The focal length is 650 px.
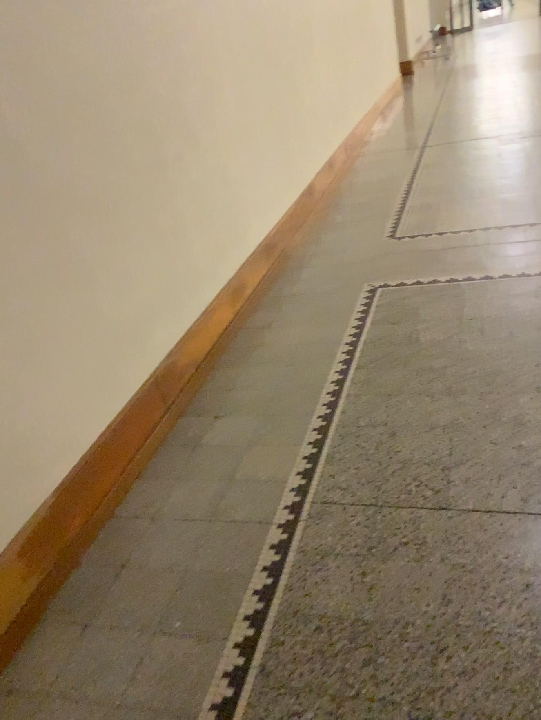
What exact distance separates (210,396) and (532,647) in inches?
61.7

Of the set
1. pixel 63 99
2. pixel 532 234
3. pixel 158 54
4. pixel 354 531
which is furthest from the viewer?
pixel 532 234

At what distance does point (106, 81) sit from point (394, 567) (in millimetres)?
1833

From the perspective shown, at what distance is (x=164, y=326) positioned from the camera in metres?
2.60

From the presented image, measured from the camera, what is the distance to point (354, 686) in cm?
142

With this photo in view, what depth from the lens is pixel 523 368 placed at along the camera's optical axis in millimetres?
2402

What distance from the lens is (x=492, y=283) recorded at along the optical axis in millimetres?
3131

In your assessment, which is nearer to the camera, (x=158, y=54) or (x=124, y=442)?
(x=124, y=442)

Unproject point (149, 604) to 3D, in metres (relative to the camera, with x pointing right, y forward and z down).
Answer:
(-0.32, 1.74, 0.65)

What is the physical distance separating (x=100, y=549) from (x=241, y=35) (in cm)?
279

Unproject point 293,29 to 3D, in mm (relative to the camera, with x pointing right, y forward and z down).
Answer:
(158, 4434, -2281)

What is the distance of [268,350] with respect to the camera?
2930mm

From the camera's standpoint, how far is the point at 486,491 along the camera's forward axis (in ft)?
6.16

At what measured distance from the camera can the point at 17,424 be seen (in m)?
1.79

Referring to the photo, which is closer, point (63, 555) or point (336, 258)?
point (63, 555)

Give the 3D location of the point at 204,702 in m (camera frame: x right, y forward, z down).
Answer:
(-0.15, 1.46, 0.77)

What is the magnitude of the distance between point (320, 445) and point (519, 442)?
643 millimetres

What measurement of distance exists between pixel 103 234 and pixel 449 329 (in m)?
1.49

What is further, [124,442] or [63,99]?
[124,442]

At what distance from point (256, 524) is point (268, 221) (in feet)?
7.60

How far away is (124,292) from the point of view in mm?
2325

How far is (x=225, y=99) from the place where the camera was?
3.25 meters

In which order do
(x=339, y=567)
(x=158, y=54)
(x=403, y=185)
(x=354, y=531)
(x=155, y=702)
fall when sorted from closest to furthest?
(x=155, y=702) < (x=339, y=567) < (x=354, y=531) < (x=158, y=54) < (x=403, y=185)
